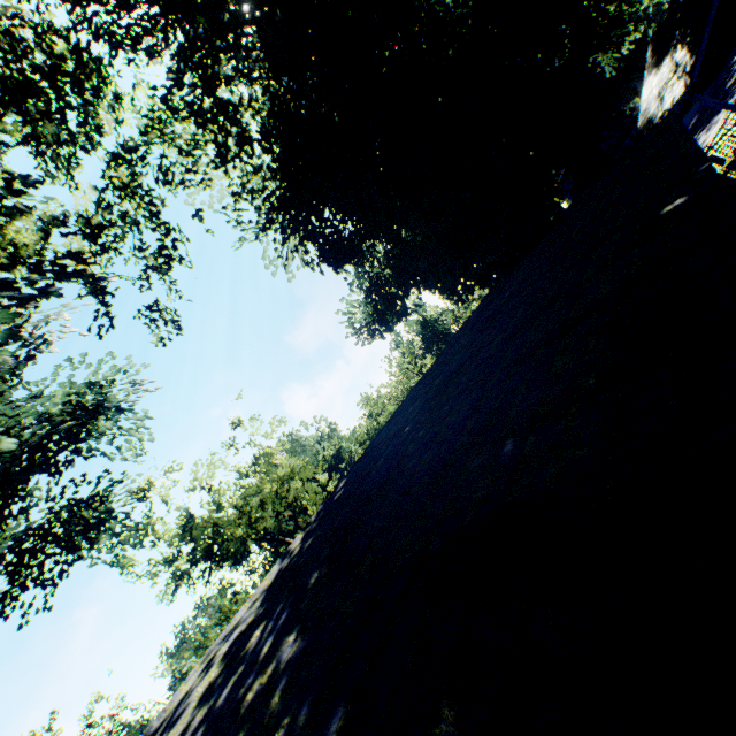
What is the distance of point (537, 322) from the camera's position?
535cm

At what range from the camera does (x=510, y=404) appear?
3.76m

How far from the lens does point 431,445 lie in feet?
15.5

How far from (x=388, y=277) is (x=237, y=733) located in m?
14.6

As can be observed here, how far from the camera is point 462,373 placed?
21.7 feet

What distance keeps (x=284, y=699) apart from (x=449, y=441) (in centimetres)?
276

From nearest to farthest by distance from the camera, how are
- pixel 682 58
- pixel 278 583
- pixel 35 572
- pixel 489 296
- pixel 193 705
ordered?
pixel 193 705, pixel 278 583, pixel 489 296, pixel 682 58, pixel 35 572

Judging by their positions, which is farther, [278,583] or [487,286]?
[487,286]

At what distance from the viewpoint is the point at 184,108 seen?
10086 millimetres

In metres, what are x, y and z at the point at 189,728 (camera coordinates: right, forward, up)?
(-1.79, 3.69, -3.62)

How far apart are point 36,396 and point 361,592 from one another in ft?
59.3

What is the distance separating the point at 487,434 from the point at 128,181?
32.3ft

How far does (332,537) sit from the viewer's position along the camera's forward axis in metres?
4.96

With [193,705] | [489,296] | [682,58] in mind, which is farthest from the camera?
[682,58]

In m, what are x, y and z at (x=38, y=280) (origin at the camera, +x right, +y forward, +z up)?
(-4.94, 5.52, 1.32)

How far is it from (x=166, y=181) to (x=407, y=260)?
1006 centimetres

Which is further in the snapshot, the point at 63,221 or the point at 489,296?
the point at 489,296

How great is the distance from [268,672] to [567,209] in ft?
58.2

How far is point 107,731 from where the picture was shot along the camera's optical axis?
53.8 metres

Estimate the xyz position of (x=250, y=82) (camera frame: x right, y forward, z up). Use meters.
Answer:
(-1.88, 5.88, 4.57)

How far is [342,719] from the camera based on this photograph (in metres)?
2.07

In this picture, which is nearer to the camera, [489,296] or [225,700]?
[225,700]

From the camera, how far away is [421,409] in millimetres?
6918
